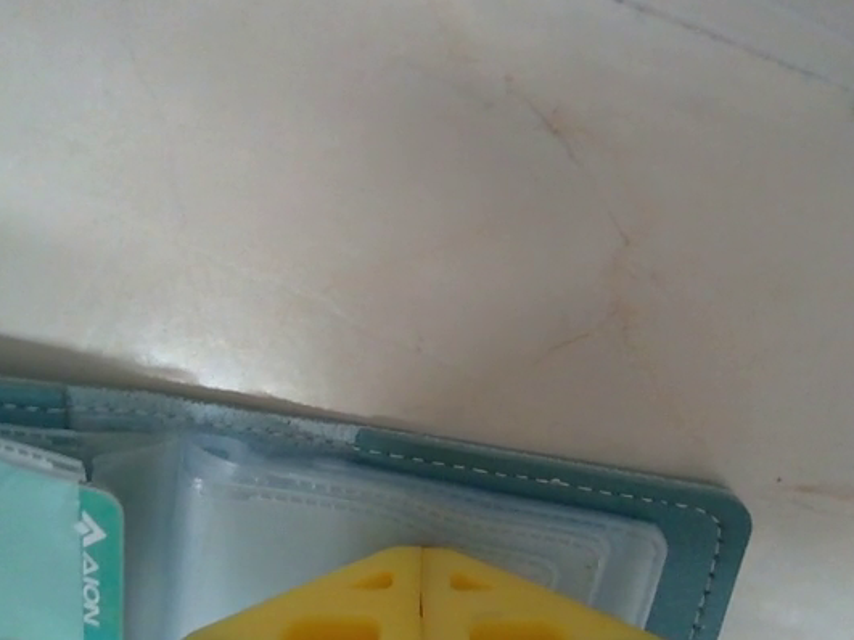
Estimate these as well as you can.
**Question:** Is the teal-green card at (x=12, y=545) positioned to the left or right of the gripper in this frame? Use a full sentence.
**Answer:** In the photo, the teal-green card at (x=12, y=545) is found to the left of the gripper.

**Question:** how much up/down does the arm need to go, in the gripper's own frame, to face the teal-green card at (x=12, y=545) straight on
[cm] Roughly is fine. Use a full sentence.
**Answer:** In the end effector's frame, the teal-green card at (x=12, y=545)'s up/down displacement from the approach line is 1 centimeter up.

